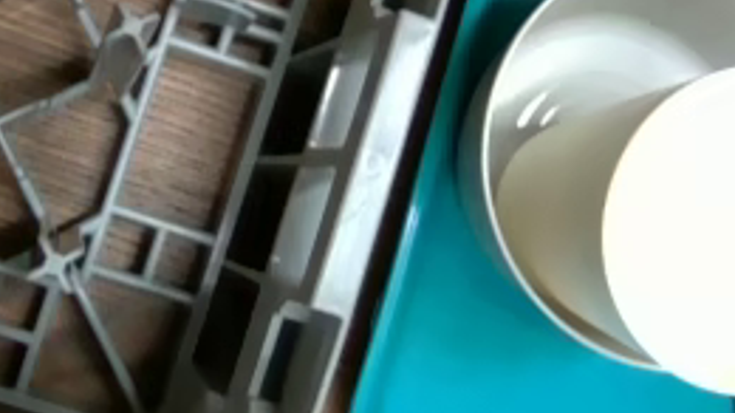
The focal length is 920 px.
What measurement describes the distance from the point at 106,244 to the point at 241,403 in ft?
0.282

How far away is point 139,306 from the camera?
0.278 metres

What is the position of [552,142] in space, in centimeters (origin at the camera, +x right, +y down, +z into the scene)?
(5.0, -1.8, 27.9)

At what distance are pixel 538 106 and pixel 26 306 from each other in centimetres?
17.6

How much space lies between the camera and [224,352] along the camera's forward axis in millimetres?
256

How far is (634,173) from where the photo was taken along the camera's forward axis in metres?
0.230

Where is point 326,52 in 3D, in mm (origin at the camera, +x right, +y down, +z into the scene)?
(-11, -40, 239)

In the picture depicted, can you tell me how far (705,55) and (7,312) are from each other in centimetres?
23.3

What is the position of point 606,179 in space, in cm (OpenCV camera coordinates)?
(5.3, -0.6, 23.0)

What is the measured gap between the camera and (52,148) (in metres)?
0.269

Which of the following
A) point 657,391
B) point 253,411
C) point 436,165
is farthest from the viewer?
point 657,391

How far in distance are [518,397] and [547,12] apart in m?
0.126

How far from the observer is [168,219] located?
0.900 ft

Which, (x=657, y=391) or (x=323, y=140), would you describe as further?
(x=657, y=391)

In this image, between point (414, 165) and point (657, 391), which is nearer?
point (414, 165)

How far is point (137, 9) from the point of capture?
0.275 metres

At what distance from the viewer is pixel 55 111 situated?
0.269 m

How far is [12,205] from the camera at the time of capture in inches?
10.47

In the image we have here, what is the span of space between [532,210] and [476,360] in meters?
0.065

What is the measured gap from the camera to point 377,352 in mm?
295

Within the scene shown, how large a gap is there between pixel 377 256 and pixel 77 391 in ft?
0.341

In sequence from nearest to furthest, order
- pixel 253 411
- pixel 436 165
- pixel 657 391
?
pixel 253 411
pixel 436 165
pixel 657 391

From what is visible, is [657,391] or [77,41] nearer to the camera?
[77,41]
